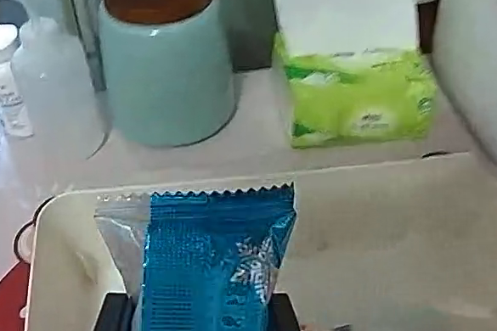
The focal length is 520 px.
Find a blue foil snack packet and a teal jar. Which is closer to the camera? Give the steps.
Blue foil snack packet: at (212, 249), depth: about 11.0 cm
Teal jar: at (160, 30), depth: about 36.8 cm
Depths: 11.0 < 36.8
Answer: blue foil snack packet
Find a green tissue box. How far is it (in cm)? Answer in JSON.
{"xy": [372, 96], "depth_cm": 40.2}
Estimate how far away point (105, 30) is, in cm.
38.7
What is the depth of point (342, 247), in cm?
37.1
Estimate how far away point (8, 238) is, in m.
0.408
